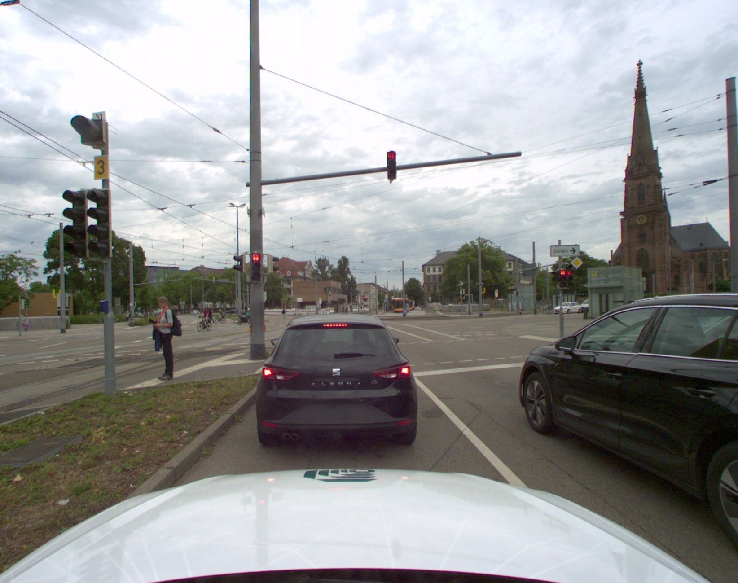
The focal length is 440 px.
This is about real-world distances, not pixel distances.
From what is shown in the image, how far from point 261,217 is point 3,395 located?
762 cm

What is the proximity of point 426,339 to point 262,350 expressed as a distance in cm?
1061

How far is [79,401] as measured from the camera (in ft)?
21.8

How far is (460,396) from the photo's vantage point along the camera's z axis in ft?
24.6

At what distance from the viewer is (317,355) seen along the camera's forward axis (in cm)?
438

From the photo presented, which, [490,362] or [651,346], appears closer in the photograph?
[651,346]

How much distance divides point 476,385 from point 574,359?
13.3ft

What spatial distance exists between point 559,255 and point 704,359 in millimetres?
18591

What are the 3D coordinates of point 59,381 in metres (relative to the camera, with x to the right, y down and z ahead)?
(-7.39, 2.11, 9.70)

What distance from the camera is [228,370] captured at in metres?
10.6

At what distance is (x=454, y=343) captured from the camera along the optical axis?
19268mm

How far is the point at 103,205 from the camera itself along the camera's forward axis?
6.68 meters

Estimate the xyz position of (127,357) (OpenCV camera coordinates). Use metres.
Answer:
(-8.61, 2.33, 14.70)

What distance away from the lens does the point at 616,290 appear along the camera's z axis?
37123mm

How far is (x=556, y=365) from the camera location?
4959 mm

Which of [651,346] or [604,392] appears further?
[604,392]

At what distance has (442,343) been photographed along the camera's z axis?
19299 mm

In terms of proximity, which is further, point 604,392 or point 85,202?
point 85,202

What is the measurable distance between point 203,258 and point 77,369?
20.8 metres

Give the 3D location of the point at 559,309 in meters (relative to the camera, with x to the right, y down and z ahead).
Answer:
(23.18, 2.30, 55.99)

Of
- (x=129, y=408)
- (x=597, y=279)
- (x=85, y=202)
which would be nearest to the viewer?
(x=129, y=408)

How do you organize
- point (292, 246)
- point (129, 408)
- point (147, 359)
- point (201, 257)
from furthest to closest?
point (201, 257), point (292, 246), point (147, 359), point (129, 408)

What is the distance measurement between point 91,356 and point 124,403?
443 inches
